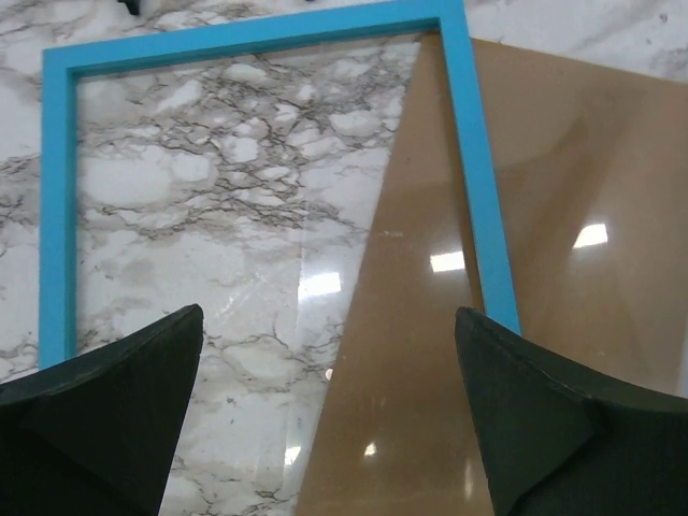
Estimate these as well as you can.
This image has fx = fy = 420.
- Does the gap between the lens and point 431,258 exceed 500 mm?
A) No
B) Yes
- A)
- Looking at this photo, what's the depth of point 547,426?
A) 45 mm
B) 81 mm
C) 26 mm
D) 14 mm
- B)
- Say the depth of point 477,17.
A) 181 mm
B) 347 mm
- B)
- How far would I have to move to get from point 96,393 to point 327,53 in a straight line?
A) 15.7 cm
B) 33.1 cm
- B)
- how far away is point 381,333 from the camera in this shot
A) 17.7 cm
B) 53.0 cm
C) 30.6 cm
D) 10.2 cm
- C)
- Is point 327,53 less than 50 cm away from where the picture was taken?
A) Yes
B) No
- A)
